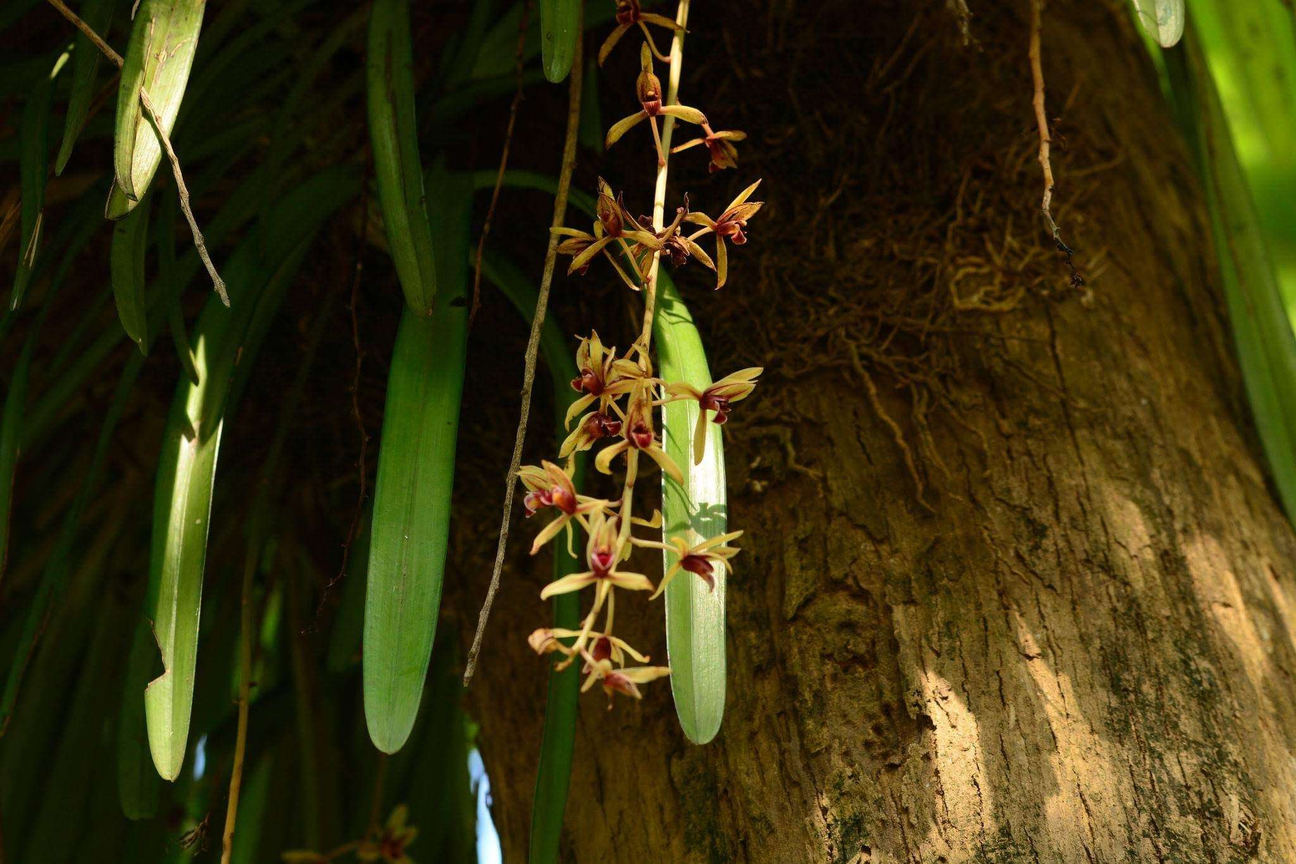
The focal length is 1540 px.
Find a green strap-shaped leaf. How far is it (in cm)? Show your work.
Location: (201, 450)
Edge pixels: (159, 771), (320, 175)
Span in the image = √((320 - 159)² + (771 - 175)²) = 617 px
Real span ≈ 28.4 cm
Distance = focal length · real span / span in the image = 1540 · 28.4 / 617 = 70.9 cm
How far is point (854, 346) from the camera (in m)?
0.795
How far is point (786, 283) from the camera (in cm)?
82.9
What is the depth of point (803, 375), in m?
0.801
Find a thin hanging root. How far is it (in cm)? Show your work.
Location: (531, 354)
Edge pixels: (464, 685), (578, 22)
Span in the image = √((578 - 464)² + (685 - 22)²) = 673 px
Real span ≈ 27.5 cm
Distance = focal length · real span / span in the image = 1540 · 27.5 / 673 = 62.9 cm
